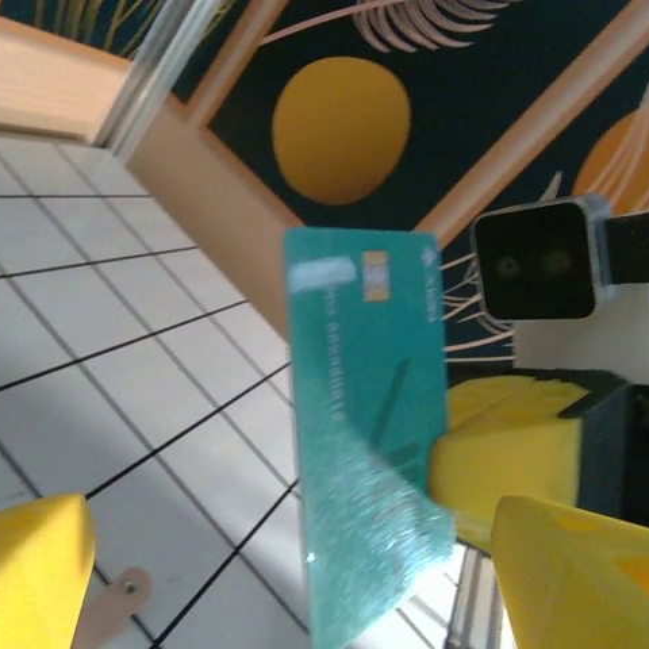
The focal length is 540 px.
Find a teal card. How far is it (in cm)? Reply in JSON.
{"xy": [364, 287], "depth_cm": 11.3}
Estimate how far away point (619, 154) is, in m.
0.55
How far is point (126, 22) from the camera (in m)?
0.66
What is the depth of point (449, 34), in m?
0.59
